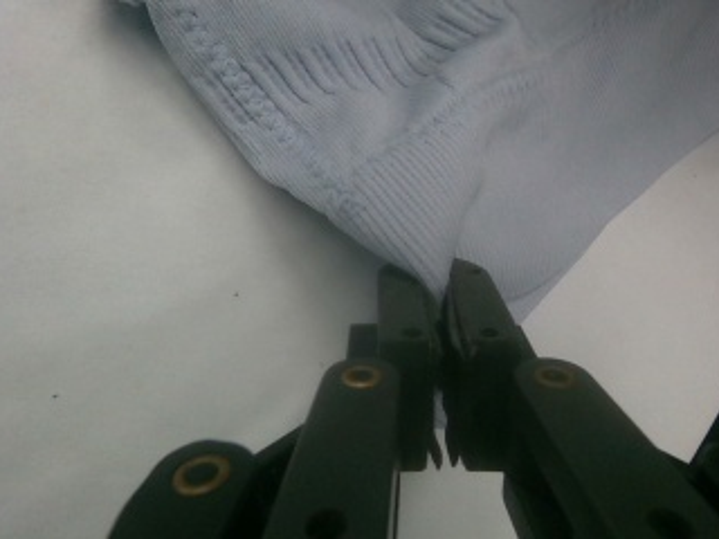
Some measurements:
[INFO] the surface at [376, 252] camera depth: 10.2 centimeters
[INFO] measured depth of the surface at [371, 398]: 6.7 centimeters
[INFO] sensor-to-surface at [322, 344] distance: 11.9 centimeters
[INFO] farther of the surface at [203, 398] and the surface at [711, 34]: the surface at [711, 34]
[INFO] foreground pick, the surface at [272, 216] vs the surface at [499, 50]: the surface at [272, 216]
